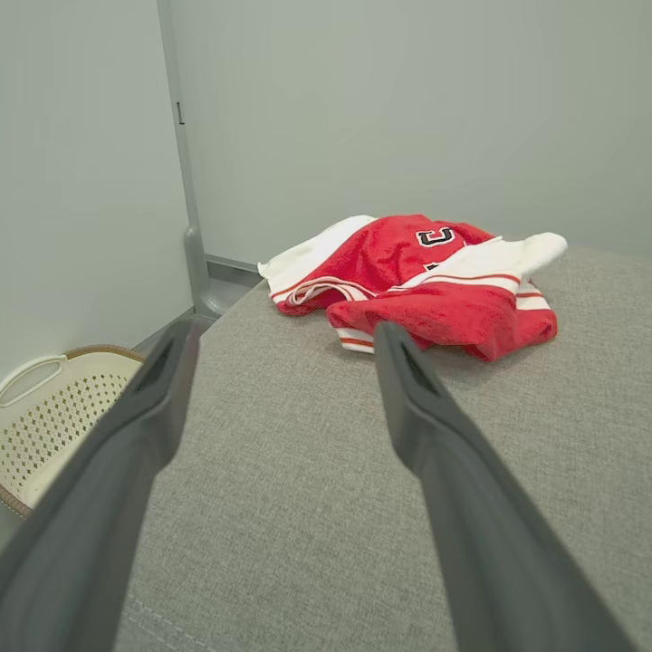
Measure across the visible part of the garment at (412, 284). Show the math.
Actual size ≈ 22.7 cm
Edge pixels: (262, 274), (540, 293)
Size in pixels = sqrt((540 - 262)^2 + (293 - 274)^2) = 279 px
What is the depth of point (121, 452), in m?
0.071
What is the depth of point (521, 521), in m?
0.060
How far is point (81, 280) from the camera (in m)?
0.652
